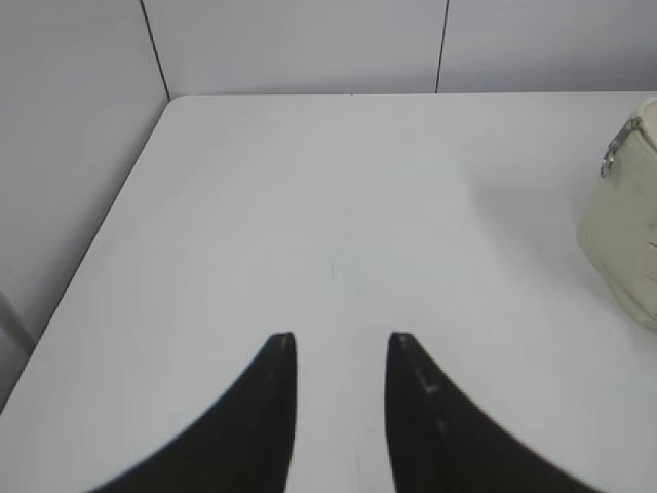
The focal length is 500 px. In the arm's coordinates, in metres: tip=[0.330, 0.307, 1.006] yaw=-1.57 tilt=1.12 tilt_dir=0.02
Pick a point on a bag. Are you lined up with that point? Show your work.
Bag: pixel (617, 233)
Going straight down, the gripper lands: below the image
Offset right in the image: about 0.217 m
Offset up in the image: about 0.222 m
Image right, in the arm's axes = (cos(yaw), sin(yaw)) = (cos(-1.57), sin(-1.57)) = (0.001, -1.000)
Image up, in the arm's axes = (-sin(yaw), cos(yaw)) = (1.000, 0.001)
Move = offset right * image right + offset up * image up = 0.217 * (0.001, -1.000) + 0.222 * (1.000, 0.001) = (0.222, -0.217) m
Goal = tip + move = (0.330, 0.307) + (0.222, -0.217) = (0.552, 0.090) m
Length of the move = sqrt(0.222^2 + (-0.217)^2) = 0.310 m
Lined up (within 0.02 m)? 0.310 >= 0.02, so no
